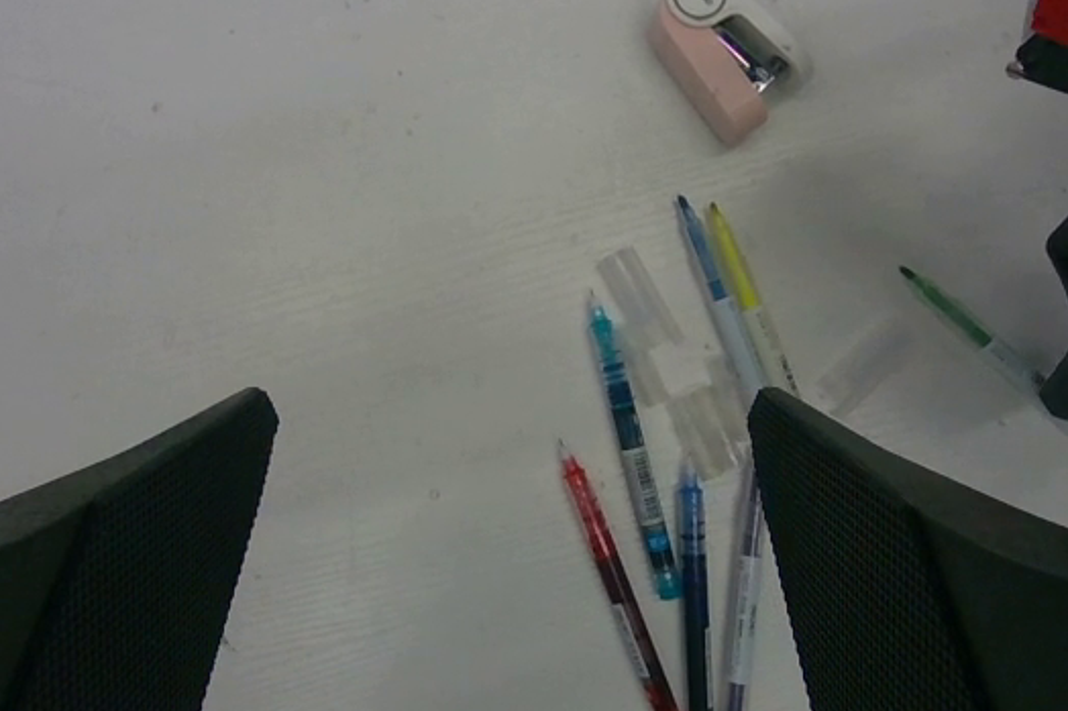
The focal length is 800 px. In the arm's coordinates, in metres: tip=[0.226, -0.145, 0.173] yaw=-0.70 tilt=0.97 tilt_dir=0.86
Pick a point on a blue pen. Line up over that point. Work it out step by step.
Blue pen: at (630, 443)
Where the gripper would land: (508, 429)
Error right in the picture: about 0.047 m
Error up in the picture: about -0.005 m
Picture right, in the arm's axes = (cos(yaw), sin(yaw)) = (cos(-0.70), sin(-0.70)) = (0.765, -0.644)
Picture up, in the arm's axes = (-sin(yaw), cos(yaw)) = (0.644, 0.765)
Move = error right * picture right + error up * picture up = 0.047 * (0.765, -0.644) + (-0.005) * (0.644, 0.765) = (0.033, -0.034) m
New position = tip + move = (0.226, -0.145) + (0.033, -0.034) = (0.259, -0.179) m
Distance to move = sqrt(0.033^2 + (-0.034)^2) = 0.047 m
Already lined up (within 0.02 m)? 0.047 >= 0.02, so no
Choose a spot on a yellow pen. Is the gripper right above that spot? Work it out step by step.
Yellow pen: at (759, 324)
Where the gripper would land: (508, 429)
Error right in the picture: about 0.099 m
Error up in the picture: about 0.041 m
Picture right, in the arm's axes = (cos(yaw), sin(yaw)) = (cos(-0.70), sin(-0.70)) = (0.765, -0.644)
Picture up, in the arm's axes = (-sin(yaw), cos(yaw)) = (0.644, 0.765)
Move = error right * picture right + error up * picture up = 0.099 * (0.765, -0.644) + 0.041 * (0.644, 0.765) = (0.102, -0.032) m
New position = tip + move = (0.226, -0.145) + (0.102, -0.032) = (0.328, -0.177) m
Distance to move = sqrt(0.102^2 + (-0.032)^2) = 0.107 m
Lined up (within 0.02 m)? 0.107 >= 0.02, so no
